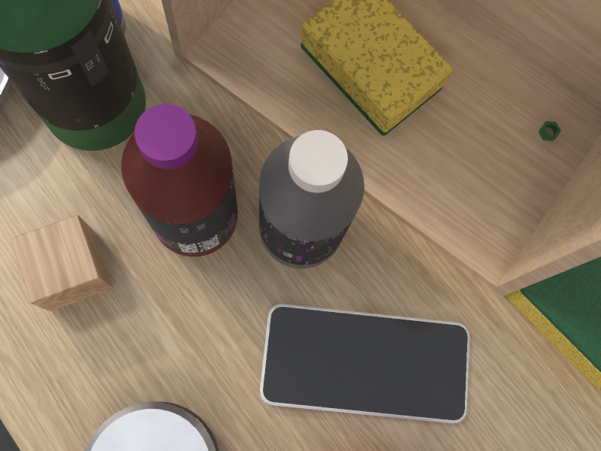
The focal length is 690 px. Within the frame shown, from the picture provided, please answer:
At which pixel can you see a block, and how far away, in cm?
(61, 264), 44.2 cm

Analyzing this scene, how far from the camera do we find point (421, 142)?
1.688 feet

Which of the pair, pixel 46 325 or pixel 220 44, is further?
pixel 220 44

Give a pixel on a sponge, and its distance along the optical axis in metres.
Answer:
(375,59), 0.491 metres

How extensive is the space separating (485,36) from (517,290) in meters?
0.201

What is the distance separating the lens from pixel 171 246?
0.470m

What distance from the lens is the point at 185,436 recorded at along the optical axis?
0.431 m

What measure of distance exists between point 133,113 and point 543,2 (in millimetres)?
294

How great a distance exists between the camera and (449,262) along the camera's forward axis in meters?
0.503

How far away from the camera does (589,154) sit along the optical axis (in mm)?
512

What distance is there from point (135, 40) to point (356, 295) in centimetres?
25.6

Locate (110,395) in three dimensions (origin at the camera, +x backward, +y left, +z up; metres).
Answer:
(-0.468, 0.129, -0.114)

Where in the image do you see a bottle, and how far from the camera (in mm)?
[308, 198], 372 mm

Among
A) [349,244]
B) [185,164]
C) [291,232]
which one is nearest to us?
[185,164]

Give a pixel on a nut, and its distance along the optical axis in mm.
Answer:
(553, 127), 520 mm

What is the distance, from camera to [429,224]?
0.500 meters

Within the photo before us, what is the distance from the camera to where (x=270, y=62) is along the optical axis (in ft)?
1.715

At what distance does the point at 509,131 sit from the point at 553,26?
80mm

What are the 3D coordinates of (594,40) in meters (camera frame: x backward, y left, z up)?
(-0.470, -0.199, 0.126)

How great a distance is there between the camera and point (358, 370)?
1.551 feet

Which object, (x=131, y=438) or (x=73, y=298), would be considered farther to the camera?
(x=73, y=298)
